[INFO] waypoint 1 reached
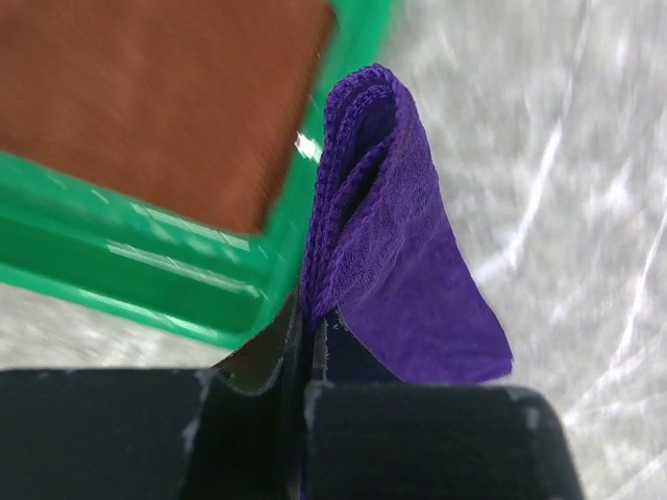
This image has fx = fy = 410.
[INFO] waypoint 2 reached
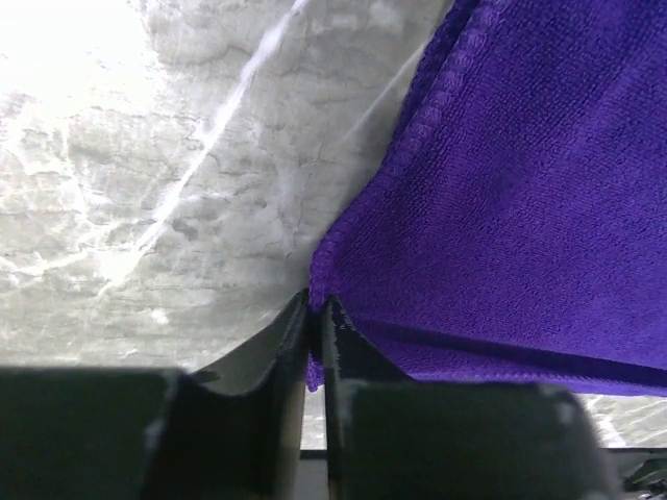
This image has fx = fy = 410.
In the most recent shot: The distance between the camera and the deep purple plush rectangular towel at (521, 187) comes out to thirteen centimetres.
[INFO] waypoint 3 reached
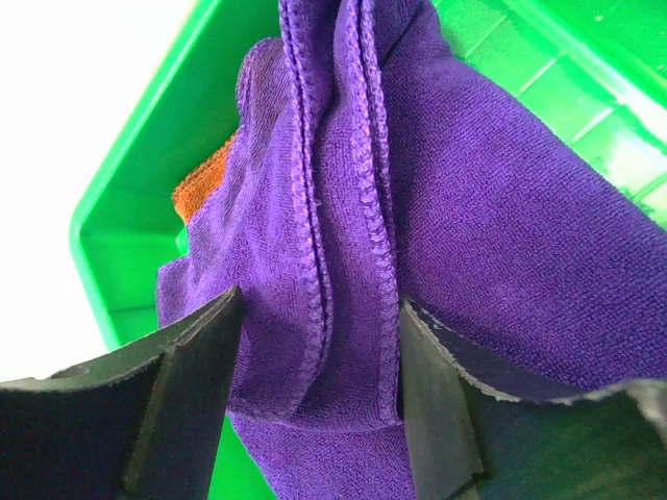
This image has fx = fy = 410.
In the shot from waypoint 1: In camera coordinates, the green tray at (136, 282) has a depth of twenty-five centimetres.
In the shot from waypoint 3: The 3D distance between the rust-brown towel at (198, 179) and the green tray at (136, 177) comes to three centimetres.
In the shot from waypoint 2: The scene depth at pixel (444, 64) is ten centimetres.
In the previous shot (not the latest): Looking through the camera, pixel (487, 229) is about fourteen centimetres away.
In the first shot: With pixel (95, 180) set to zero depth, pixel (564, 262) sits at six centimetres.
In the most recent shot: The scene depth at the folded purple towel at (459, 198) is thirteen centimetres.
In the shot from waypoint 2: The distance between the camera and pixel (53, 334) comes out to fourteen centimetres.
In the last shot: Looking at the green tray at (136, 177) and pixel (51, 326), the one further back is pixel (51, 326).
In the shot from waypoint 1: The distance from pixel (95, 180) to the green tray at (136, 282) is six centimetres.
